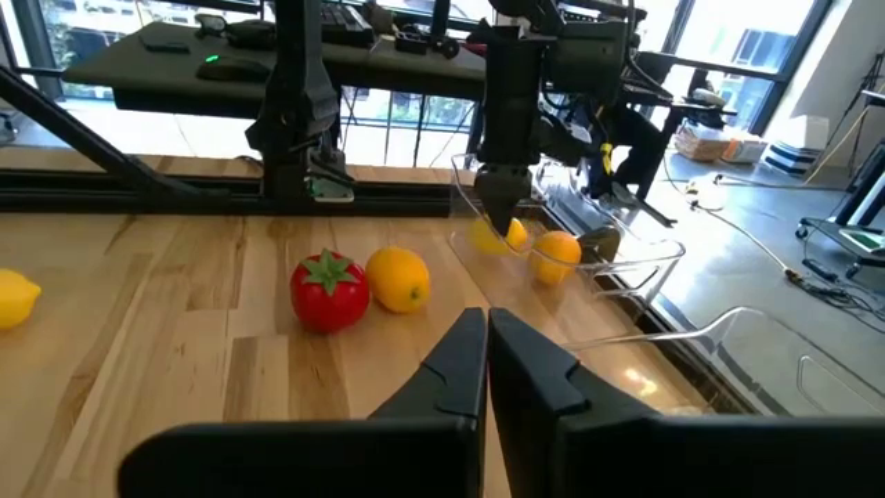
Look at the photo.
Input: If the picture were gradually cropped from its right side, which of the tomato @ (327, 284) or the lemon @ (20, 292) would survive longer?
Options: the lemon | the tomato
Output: the lemon
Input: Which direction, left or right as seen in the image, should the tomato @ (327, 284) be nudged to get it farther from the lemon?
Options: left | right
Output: right
